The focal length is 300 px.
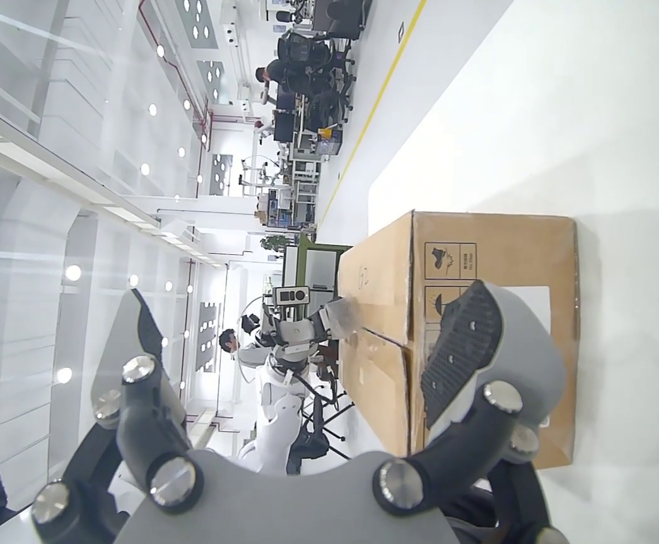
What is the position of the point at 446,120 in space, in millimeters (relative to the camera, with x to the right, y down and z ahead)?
(201, -260, 526)

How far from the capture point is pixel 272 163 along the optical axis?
6.173m

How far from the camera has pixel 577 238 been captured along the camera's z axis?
11.25 inches

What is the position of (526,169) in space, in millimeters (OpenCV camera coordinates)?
(224, -116, 349)

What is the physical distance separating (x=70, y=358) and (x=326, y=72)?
5704 millimetres

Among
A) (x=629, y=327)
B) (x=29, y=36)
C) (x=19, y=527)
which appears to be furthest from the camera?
(x=29, y=36)

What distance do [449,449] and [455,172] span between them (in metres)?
0.506

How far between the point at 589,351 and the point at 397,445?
192mm

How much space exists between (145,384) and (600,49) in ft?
1.331

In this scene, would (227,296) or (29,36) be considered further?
(227,296)

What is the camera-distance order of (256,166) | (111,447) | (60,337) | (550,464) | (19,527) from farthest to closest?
(256,166)
(60,337)
(19,527)
(550,464)
(111,447)

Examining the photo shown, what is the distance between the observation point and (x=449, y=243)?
0.901 feet

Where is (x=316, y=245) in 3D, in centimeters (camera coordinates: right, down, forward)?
(-9.5, -18.1, 211.3)

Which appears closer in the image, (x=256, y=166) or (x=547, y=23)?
(x=547, y=23)

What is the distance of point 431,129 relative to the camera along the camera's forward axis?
1.912 feet

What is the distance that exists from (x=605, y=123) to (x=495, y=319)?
302 millimetres

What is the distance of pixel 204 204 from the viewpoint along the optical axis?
6.059m

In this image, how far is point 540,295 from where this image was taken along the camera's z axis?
0.910 ft

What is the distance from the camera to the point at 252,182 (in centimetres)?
631.8

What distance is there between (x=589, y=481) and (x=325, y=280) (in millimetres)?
1961

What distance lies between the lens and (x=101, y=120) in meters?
4.326

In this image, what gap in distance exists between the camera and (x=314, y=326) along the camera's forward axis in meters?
0.463

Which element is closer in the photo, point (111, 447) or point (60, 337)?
point (111, 447)
